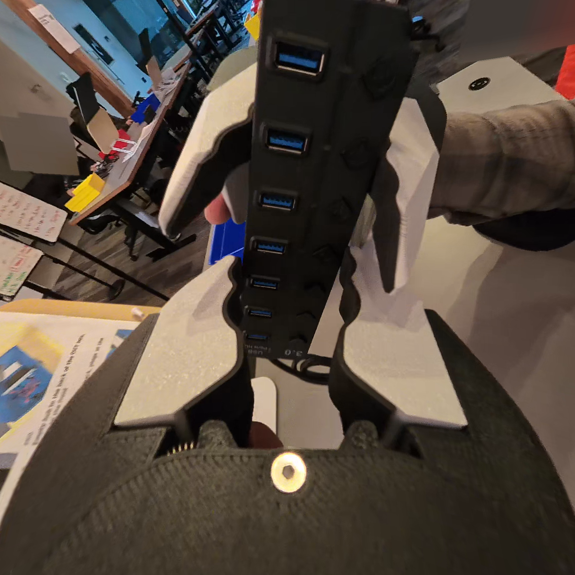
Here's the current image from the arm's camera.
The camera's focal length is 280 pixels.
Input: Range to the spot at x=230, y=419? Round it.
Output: 8 cm
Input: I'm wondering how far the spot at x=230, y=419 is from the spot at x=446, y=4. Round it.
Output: 340 cm
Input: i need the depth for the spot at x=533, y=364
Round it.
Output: 30 cm
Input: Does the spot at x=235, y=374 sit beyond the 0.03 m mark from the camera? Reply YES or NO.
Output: YES
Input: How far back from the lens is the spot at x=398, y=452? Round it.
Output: 7 cm
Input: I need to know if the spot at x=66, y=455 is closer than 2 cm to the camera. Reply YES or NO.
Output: NO
